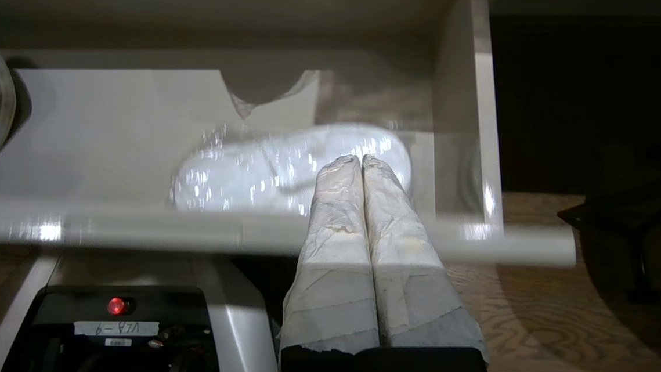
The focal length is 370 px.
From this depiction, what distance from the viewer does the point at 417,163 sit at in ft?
1.398

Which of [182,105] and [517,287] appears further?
[517,287]

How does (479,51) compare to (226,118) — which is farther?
(226,118)

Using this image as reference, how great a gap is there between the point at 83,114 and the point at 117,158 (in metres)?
0.074

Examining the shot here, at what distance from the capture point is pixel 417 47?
17.88 inches

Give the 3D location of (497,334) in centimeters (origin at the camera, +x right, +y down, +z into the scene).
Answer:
(32.2, 28.6, 70.8)

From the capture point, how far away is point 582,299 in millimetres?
719

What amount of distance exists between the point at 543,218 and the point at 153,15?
767mm

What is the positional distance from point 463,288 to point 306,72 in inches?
20.70

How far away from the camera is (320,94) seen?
45.4 centimetres

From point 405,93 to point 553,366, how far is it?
2.002ft

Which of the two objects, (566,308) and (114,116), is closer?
(114,116)

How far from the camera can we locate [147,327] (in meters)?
0.525

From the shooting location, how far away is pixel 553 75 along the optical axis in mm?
850

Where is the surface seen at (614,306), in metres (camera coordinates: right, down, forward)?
(0.553, 0.235, 0.715)

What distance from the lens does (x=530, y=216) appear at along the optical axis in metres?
0.762

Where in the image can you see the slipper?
[256, 172]

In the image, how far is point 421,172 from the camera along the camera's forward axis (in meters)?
0.424
